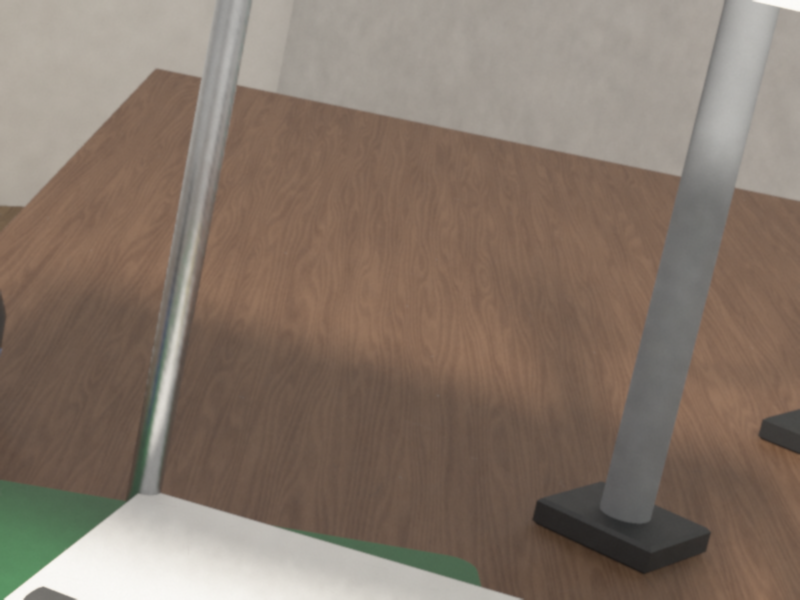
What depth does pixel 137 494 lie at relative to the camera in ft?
3.054

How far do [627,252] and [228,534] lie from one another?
34.17 inches

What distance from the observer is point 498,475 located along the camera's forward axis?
1086 mm

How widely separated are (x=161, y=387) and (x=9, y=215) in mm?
3481

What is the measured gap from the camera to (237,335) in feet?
4.067

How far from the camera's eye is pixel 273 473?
1.018 metres

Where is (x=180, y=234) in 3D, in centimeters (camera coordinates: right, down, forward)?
(-9.9, -3.0, 90.1)

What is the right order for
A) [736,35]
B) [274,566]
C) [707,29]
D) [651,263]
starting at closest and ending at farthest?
1. [274,566]
2. [736,35]
3. [651,263]
4. [707,29]

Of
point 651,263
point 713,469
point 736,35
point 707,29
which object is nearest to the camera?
point 736,35

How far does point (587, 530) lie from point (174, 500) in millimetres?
213

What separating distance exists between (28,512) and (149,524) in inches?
2.19

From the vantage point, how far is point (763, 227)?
196.2 centimetres

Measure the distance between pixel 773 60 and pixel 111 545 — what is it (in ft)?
9.246

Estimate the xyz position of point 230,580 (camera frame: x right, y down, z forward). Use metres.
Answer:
(-0.073, 0.121, 0.858)

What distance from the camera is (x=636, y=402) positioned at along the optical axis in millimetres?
1000

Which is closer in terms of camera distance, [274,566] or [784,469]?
[274,566]

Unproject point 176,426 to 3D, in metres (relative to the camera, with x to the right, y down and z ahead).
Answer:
(-0.119, 0.067, 1.056)

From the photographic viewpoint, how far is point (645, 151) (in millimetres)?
3768

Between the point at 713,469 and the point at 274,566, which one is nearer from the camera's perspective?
the point at 274,566

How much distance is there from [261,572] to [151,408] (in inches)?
3.97

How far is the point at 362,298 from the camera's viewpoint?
138.7 cm

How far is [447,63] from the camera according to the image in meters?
4.226
